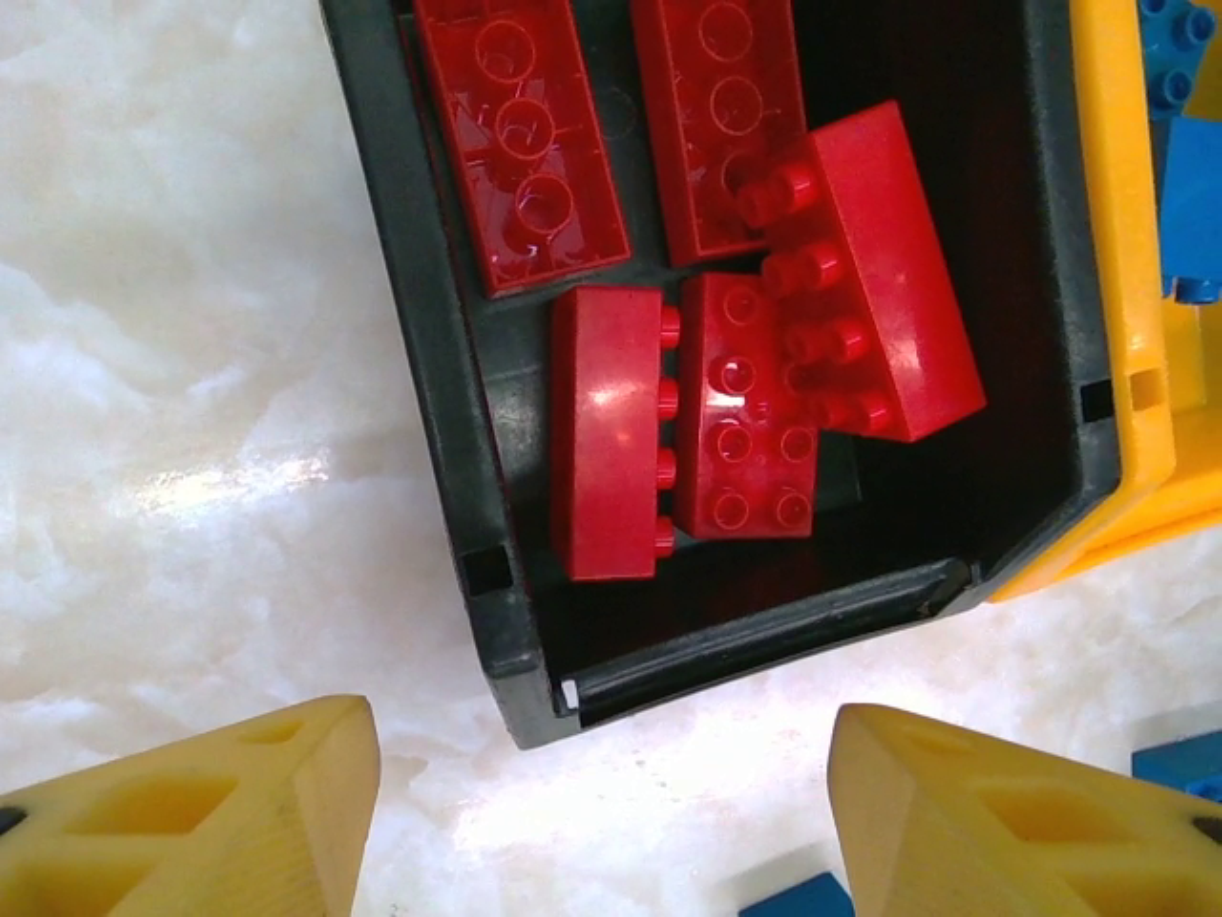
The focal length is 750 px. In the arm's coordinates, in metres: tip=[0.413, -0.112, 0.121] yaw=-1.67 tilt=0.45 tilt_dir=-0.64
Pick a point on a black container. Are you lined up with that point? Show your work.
Black container: at (923, 526)
Going straight down, the gripper lands at: (562, 665)
Error right in the picture ≈ 0.098 m
Error up in the picture ≈ 0.013 m
Picture right, in the arm's axes = (cos(yaw), sin(yaw)) = (cos(-1.67), sin(-1.67)) = (-0.099, -0.995)
Picture up, in the arm's axes = (-sin(yaw), cos(yaw)) = (0.995, -0.099)
Move = error right · picture right + error up · picture up = 0.098 · (-0.099, -0.995) + 0.013 · (0.995, -0.099) = (0.003, -0.099) m
New position = tip + move = (0.413, -0.112) + (0.003, -0.099) = (0.416, -0.211) m
Length of the move = √(0.003² + (-0.099)²) = 0.099 m
Lined up (within 0.02 m)? 0.099 ≥ 0.02, so no
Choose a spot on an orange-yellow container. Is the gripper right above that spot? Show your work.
Orange-yellow container: at (1186, 367)
Going straight down, the gripper lands at: (562, 665)
Error right in the picture ≈ 0.209 m
Error up in the picture ≈ 0.055 m
Picture right, in the arm's axes = (cos(yaw), sin(yaw)) = (cos(-1.67), sin(-1.67)) = (-0.099, -0.995)
Picture up, in the arm's axes = (-sin(yaw), cos(yaw)) = (0.995, -0.099)
Move = error right · picture right + error up · picture up = 0.209 · (-0.099, -0.995) + 0.055 · (0.995, -0.099) = (0.034, -0.213) m
New position = tip + move = (0.413, -0.112) + (0.034, -0.213) = (0.447, -0.325) m
Length of the move = √(0.034² + (-0.213)²) = 0.216 m
Lined up (within 0.02 m)? 0.216 ≥ 0.02, so no
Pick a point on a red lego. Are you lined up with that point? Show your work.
Red lego: at (506, 67)
Going straight down, the gripper lands at: (562, 665)
Error right in the picture ≈ -0.003 m
Error up in the picture ≈ 0.113 m
Picture right, in the arm's axes = (cos(yaw), sin(yaw)) = (cos(-1.67), sin(-1.67)) = (-0.099, -0.995)
Picture up, in the arm's axes = (-sin(yaw), cos(yaw)) = (0.995, -0.099)
Move = error right · picture right + error up · picture up = -0.003 · (-0.099, -0.995) + 0.113 · (0.995, -0.099) = (0.113, -0.008) m
New position = tip + move = (0.413, -0.112) + (0.113, -0.008) = (0.526, -0.120) m
Length of the move = √(0.113² + (-0.008)²) = 0.113 m
Lined up (within 0.02 m)? 0.113 ≥ 0.02, so no
